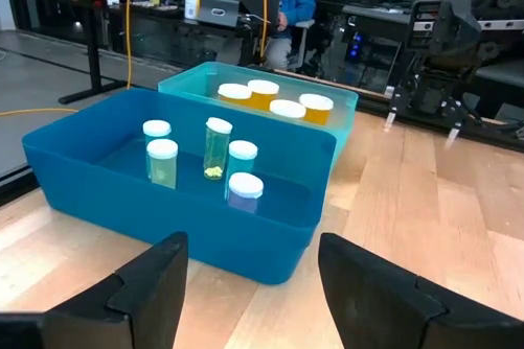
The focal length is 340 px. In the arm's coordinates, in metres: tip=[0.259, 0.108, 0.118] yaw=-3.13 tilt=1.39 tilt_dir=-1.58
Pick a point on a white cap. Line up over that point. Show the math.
White cap: at (245, 184)
Spot straight below the gripper: below the picture
Offset right in the picture ≈ 0.014 m
Offset up in the picture ≈ 0.147 m
Picture right, in the arm's axes = (cos(yaw), sin(yaw)) = (cos(-3.13), sin(-3.13)) = (-1.000, -0.012)
Picture up, in the arm's axes = (-sin(yaw), cos(yaw)) = (0.012, -1.000)
Move = offset right * picture right + offset up * picture up = 0.014 * (-1.000, -0.012) + 0.147 * (0.012, -1.000) = (-0.012, -0.147) m
Goal = tip + move = (0.259, 0.108) + (-0.012, -0.147) = (0.247, -0.039) m
Distance to move = sqrt((-0.012)^2 + (-0.147)^2) = 0.147 m
Lined up already (within 0.02 m)? 0.147 >= 0.02, so no
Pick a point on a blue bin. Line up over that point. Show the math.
Blue bin: at (85, 152)
Spot straight below the gripper: below the picture
Offset right in the picture ≈ -0.147 m
Offset up in the picture ≈ 0.245 m
Picture right, in the arm's axes = (cos(yaw), sin(yaw)) = (cos(-3.13), sin(-3.13)) = (-1.000, -0.012)
Picture up, in the arm's axes = (-sin(yaw), cos(yaw)) = (0.012, -1.000)
Move = offset right * picture right + offset up * picture up = -0.147 * (-1.000, -0.012) + 0.245 * (0.012, -1.000) = (0.150, -0.243) m
Goal = tip + move = (0.259, 0.108) + (0.150, -0.243) = (0.409, -0.135) m
Distance to move = sqrt(0.150^2 + (-0.243)^2) = 0.286 m
Lined up already (within 0.02 m)? 0.286 >= 0.02, so no
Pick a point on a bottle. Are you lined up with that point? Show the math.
Bottle: at (219, 129)
Spot straight below the gripper: below the picture
Offset right in the picture ≈ -0.009 m
Offset up in the picture ≈ 0.251 m
Picture right, in the arm's axes = (cos(yaw), sin(yaw)) = (cos(-3.13), sin(-3.13)) = (-1.000, -0.012)
Picture up, in the arm's axes = (-sin(yaw), cos(yaw)) = (0.012, -1.000)
Move = offset right * picture right + offset up * picture up = -0.009 * (-1.000, -0.012) + 0.251 * (0.012, -1.000) = (0.012, -0.251) m
Goal = tip + move = (0.259, 0.108) + (0.012, -0.251) = (0.271, -0.143) m
Distance to move = sqrt(0.012^2 + (-0.251)^2) = 0.251 m
Lined up (within 0.02 m)? 0.251 >= 0.02, so no
